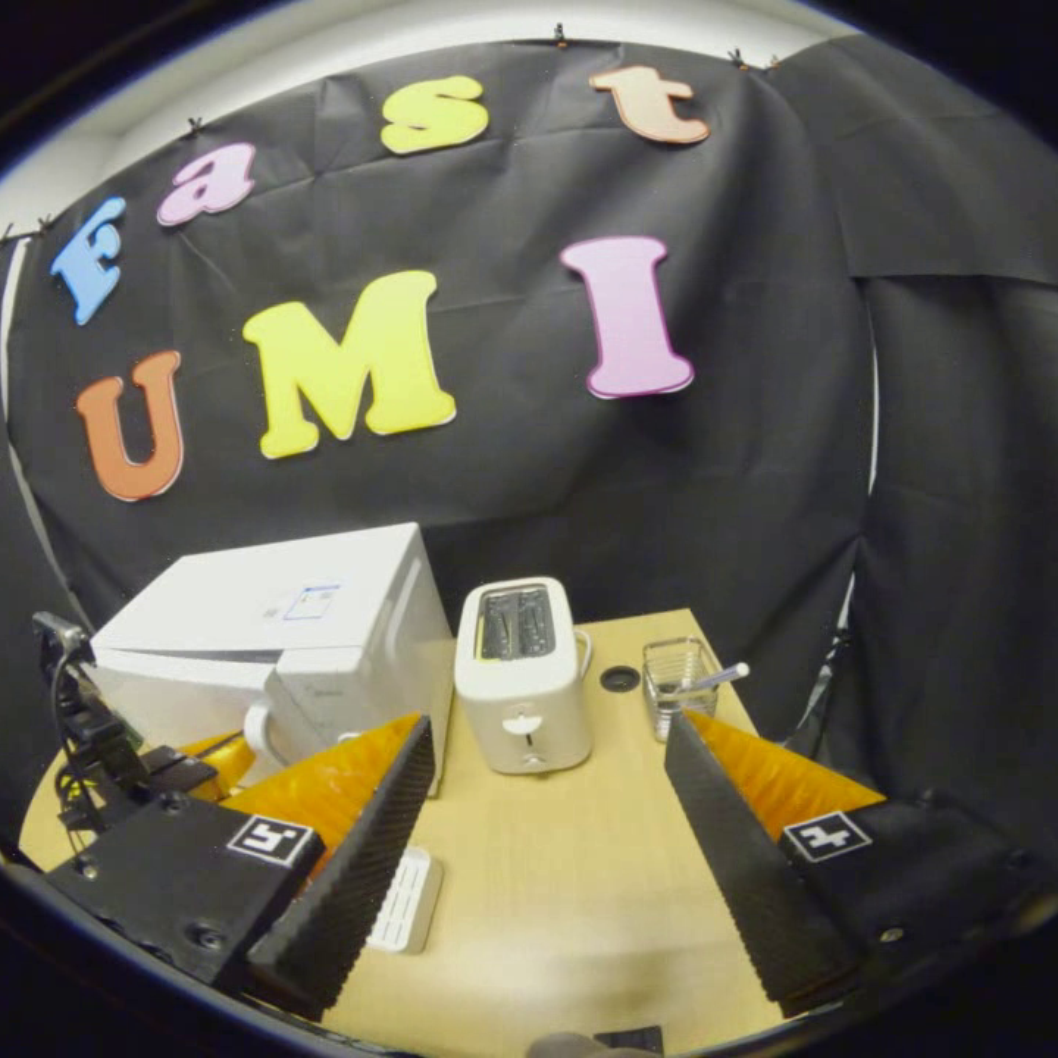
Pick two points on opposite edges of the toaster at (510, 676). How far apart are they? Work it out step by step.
True size ~ 12.5 cm
Edge pixels: (454, 677), (582, 675)
Apparent size = sqrt((582 - 454)**2 + (677 - 675)**2) = 128 px
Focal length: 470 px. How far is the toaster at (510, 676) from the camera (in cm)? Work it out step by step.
Distance = focal length * true size / apparent size = 470 * 12.5 / 128 = 45.9 cm
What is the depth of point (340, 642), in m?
0.37
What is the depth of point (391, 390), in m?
0.72
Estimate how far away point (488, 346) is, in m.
0.70
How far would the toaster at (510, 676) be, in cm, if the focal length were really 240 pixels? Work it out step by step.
Distance = focal length * true size / apparent size = 240 * 12.5 / 128 = 23.4 cm
